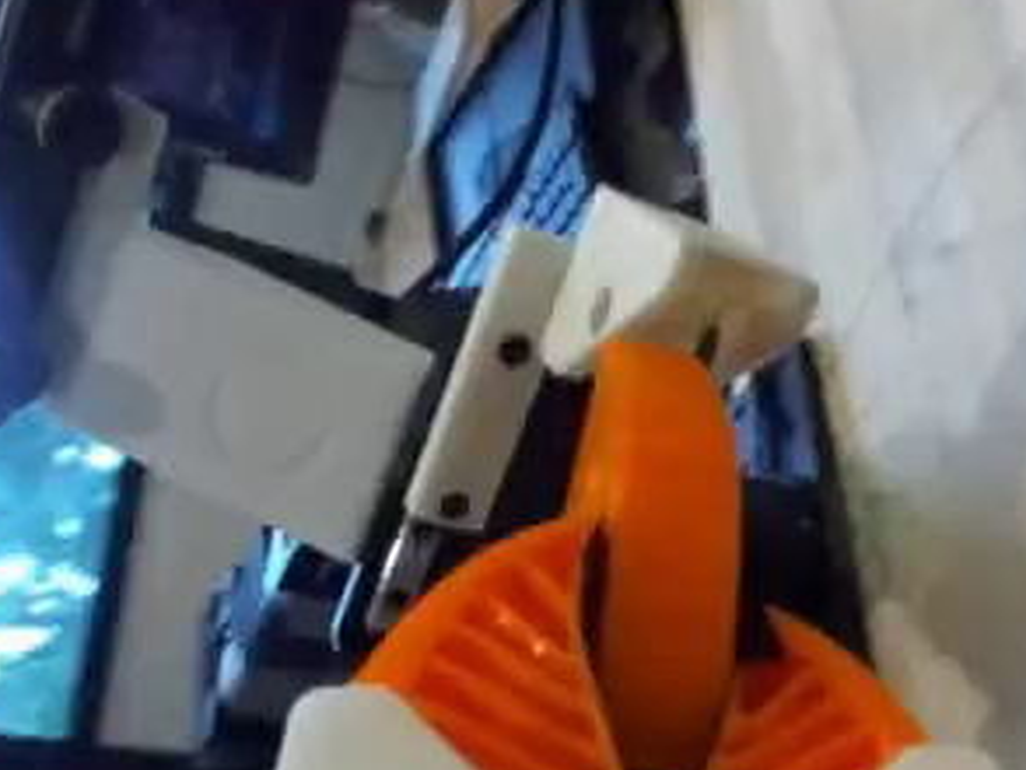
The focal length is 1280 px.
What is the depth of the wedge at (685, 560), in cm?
18.3
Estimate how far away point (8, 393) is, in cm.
31.3
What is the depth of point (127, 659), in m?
3.388
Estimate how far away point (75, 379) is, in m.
0.318
